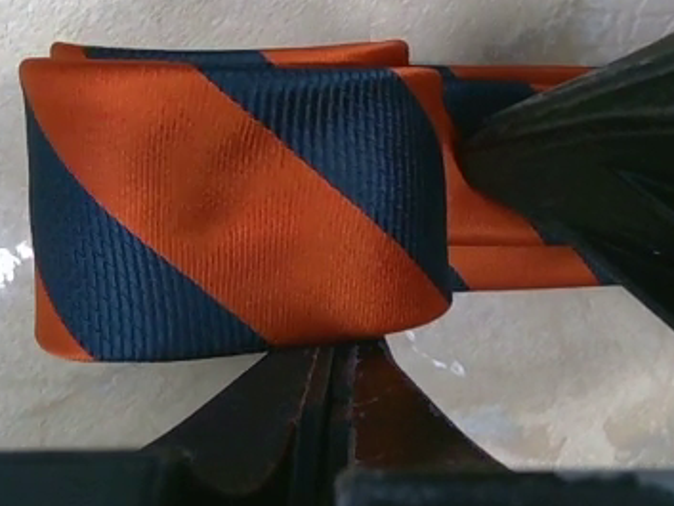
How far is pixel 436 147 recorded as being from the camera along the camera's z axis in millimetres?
116

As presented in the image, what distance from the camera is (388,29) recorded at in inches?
5.76

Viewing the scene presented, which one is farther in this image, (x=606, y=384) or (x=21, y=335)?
(x=606, y=384)

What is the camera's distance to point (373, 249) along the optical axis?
11.1 cm

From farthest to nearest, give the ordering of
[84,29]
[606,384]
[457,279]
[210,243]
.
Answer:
1. [606,384]
2. [457,279]
3. [84,29]
4. [210,243]

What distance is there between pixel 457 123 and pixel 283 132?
52 millimetres

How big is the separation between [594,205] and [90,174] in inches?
3.23

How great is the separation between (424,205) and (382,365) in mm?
25

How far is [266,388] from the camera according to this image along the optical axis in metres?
0.099

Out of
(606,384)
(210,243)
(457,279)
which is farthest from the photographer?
(606,384)

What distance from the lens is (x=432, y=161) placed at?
0.378 feet

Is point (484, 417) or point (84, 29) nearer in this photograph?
point (84, 29)

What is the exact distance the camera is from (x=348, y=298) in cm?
11.2

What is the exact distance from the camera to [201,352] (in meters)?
0.109

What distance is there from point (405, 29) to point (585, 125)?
4.8 cm

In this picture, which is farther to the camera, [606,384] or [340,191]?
[606,384]

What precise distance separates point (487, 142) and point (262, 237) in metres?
0.052

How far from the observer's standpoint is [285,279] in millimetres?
110

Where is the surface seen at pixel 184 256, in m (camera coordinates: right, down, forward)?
(-0.021, 0.000, 0.106)

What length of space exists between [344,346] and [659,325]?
10.3cm

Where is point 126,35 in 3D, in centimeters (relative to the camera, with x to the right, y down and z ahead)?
(-3.8, -4.0, 13.6)

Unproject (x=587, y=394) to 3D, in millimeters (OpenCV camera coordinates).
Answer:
(61, 35, 182)

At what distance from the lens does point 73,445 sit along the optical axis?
0.155 m
